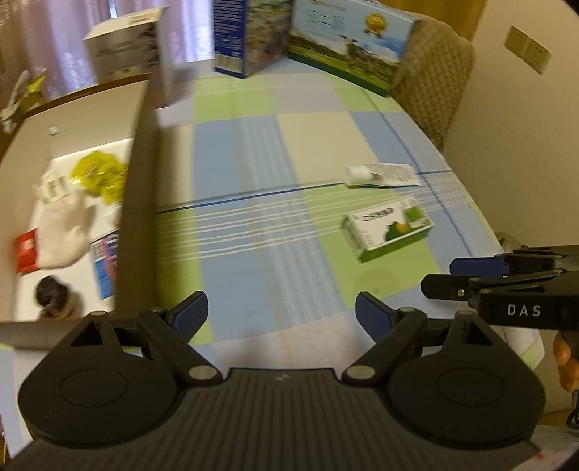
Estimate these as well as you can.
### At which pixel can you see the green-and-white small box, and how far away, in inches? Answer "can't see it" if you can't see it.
(x=387, y=228), 12.0 in

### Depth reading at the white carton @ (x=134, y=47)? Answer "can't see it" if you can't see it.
12.4 in

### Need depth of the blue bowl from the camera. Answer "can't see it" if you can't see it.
can't see it

